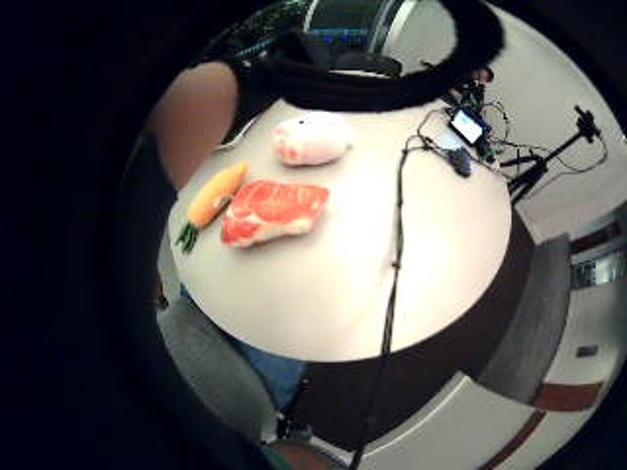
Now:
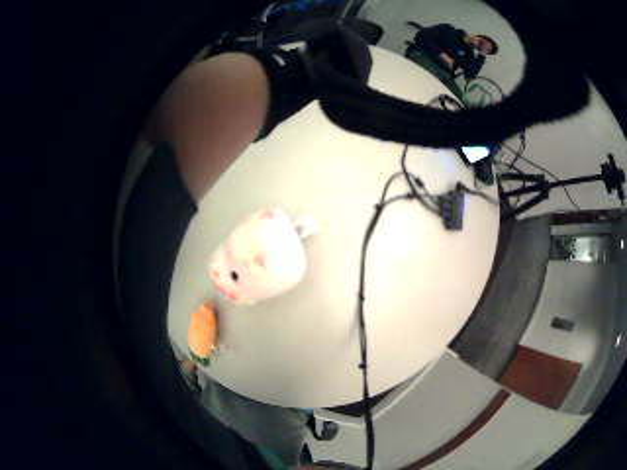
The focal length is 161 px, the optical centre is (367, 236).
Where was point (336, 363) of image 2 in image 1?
[351, 268]
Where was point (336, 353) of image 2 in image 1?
[354, 252]
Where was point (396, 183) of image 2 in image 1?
[414, 140]
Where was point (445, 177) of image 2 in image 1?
[452, 146]
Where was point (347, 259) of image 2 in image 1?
[378, 167]
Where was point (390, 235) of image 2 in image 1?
[411, 162]
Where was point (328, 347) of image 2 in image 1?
[347, 241]
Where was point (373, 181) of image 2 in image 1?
[397, 134]
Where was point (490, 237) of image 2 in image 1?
[502, 196]
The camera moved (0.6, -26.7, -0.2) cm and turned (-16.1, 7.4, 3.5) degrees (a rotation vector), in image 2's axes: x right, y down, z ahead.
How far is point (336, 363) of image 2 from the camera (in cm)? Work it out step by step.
Match in image 1: (351, 268)
Lens distortion: too large to triangulate
Depth by eye ≈ 24.9 cm
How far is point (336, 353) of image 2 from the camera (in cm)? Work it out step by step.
Match in image 1: (354, 252)
Lens distortion: too large to triangulate
Depth by eye ≈ 25.0 cm
